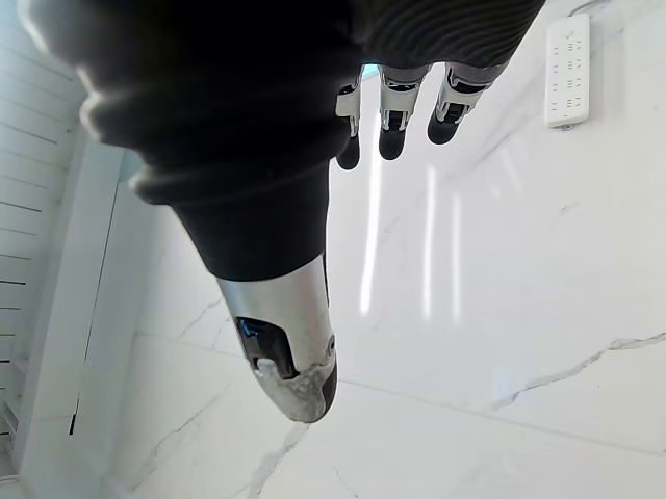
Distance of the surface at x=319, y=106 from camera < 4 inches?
yes
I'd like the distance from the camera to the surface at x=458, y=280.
approximately 27.2 inches
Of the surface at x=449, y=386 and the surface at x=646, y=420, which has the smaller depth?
the surface at x=646, y=420
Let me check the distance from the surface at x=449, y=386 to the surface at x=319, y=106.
approximately 28.1 inches
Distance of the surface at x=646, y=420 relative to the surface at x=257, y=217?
approximately 27.7 inches
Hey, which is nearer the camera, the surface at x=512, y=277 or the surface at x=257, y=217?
the surface at x=257, y=217
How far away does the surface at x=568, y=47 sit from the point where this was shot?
approximately 25.4 inches
